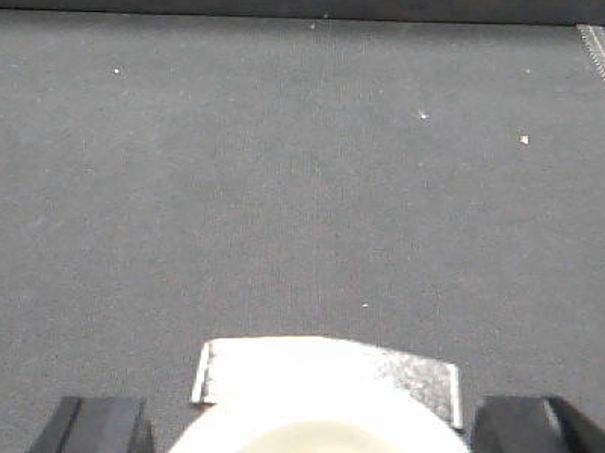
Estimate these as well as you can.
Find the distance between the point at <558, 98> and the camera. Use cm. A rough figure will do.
The depth is 75 cm.
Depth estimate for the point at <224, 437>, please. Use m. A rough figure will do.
0.10 m, roughly.
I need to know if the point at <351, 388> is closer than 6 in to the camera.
yes
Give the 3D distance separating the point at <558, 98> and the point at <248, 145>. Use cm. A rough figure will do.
Somewhere around 31 cm.
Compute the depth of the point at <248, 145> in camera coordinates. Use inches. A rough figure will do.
27 in, roughly.
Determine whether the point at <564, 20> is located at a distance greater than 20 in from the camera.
yes
